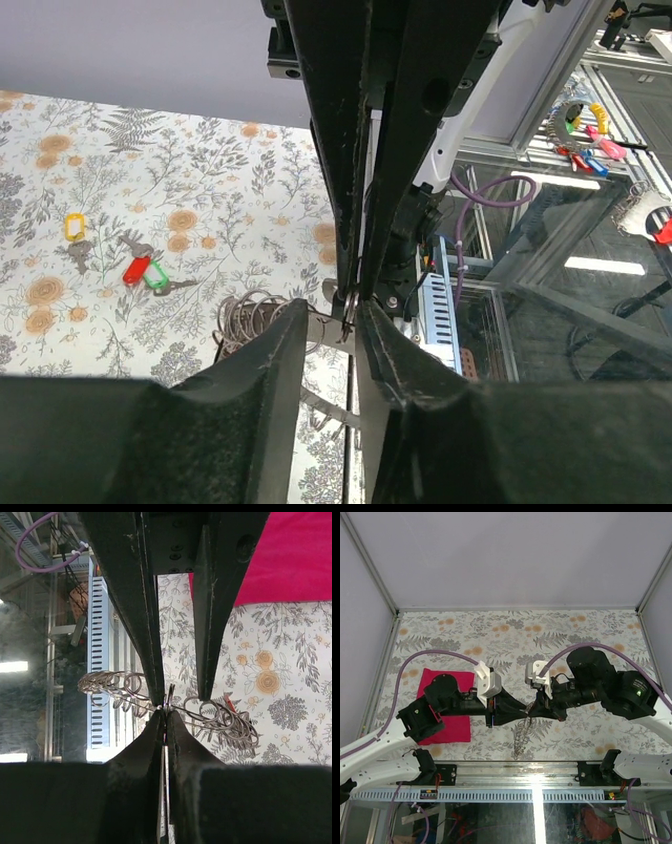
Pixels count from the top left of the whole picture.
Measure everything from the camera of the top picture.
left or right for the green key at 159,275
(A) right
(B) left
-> B
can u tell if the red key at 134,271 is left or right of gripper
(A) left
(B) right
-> A
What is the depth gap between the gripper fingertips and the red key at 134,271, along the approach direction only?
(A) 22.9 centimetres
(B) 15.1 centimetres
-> A
